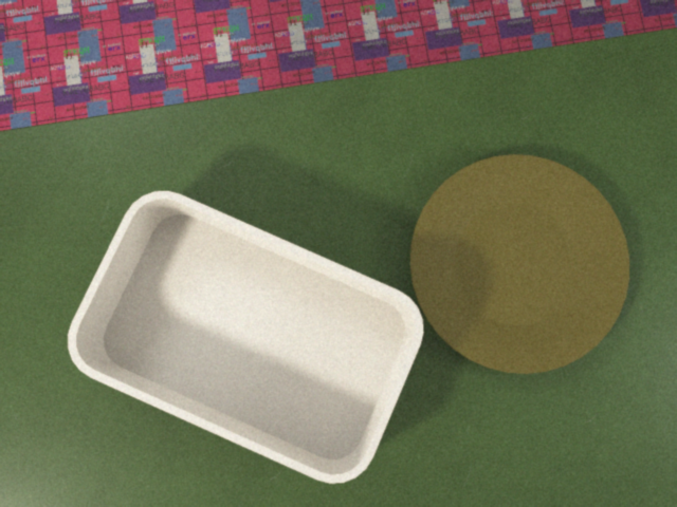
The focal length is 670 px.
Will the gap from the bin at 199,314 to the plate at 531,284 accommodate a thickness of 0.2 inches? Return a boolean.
true

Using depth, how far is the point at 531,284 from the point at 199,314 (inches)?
about 12.3 inches

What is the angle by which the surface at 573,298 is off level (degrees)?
about 20°

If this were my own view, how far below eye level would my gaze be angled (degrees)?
about 82°

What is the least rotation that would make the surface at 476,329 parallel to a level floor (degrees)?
about 20°

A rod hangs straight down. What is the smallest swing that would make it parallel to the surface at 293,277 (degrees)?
about 90°

